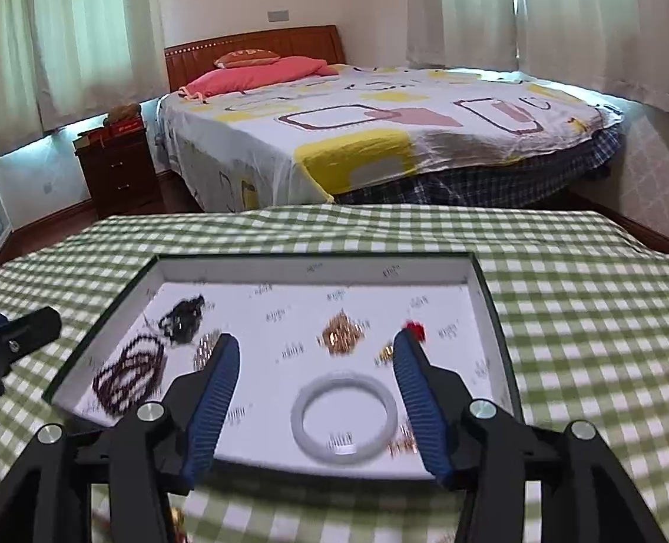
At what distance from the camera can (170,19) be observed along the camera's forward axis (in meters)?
1.835

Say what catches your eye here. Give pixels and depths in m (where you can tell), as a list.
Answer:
- dark nightstand (118, 169): 1.805 m
- white bangle (344, 417)
- bed (386, 137): 0.578 m

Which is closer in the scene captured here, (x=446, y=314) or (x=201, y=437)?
(x=201, y=437)

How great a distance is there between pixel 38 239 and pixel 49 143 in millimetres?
654

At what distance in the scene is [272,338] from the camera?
0.295m

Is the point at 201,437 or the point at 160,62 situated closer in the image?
the point at 201,437

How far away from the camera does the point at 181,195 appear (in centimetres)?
203.0

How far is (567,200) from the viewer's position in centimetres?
142.9

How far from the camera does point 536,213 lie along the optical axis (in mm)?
488

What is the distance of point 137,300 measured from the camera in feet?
1.077

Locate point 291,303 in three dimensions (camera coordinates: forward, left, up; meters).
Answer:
(0.331, 0.040, -0.030)

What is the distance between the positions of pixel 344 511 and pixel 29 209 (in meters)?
2.758

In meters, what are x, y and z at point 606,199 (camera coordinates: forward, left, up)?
(1.287, -1.261, 0.310)

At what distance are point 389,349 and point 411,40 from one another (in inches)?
85.81

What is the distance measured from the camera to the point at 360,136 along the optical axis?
57.9 centimetres

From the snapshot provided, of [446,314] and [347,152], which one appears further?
[347,152]

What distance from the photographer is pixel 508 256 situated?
350 millimetres

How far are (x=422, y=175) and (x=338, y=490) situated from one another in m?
0.555
